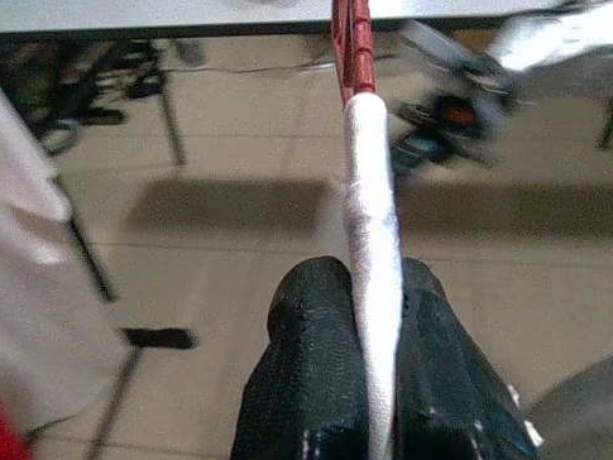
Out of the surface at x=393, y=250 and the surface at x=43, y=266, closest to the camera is the surface at x=393, y=250.
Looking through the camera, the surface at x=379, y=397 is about 6.2 centimeters away.
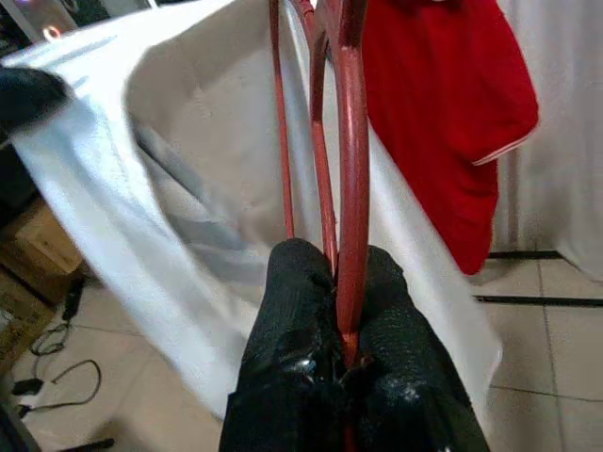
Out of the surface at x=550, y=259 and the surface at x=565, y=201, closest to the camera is the surface at x=565, y=201.
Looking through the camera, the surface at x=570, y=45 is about 60.4 centimeters away.
